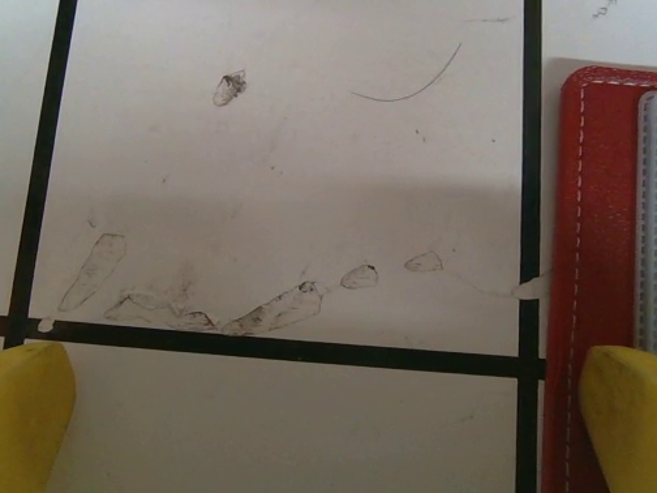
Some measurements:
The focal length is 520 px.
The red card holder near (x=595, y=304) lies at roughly 4 inches from the camera.
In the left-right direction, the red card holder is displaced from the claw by 2 inches right.
